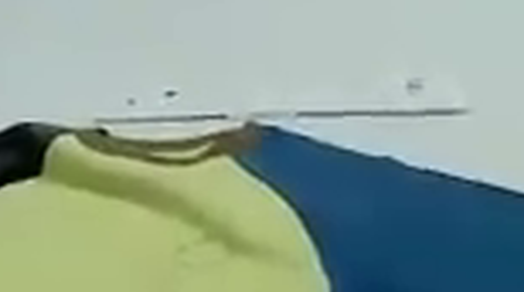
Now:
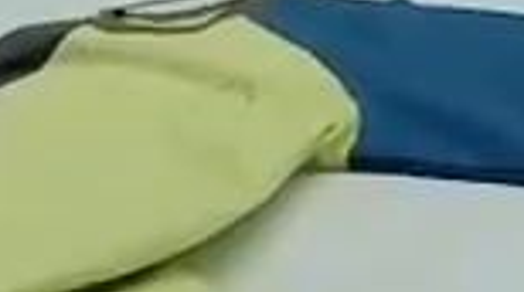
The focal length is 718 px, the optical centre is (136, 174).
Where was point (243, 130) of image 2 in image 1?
[216, 291]
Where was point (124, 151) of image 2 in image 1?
out of view
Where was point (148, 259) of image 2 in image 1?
out of view
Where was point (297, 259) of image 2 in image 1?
out of view
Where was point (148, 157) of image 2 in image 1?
out of view
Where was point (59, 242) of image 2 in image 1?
out of view
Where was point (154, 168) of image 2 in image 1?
out of view
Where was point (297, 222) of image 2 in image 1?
out of view
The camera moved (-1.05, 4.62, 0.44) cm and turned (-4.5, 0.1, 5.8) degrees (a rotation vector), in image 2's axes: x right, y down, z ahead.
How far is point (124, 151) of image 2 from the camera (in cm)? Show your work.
Match in image 1: out of view, so can't triangulate
Depth ≈ 36.4 cm
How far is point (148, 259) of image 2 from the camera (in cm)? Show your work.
Match in image 1: out of view, so can't triangulate
Depth ≈ 25.1 cm
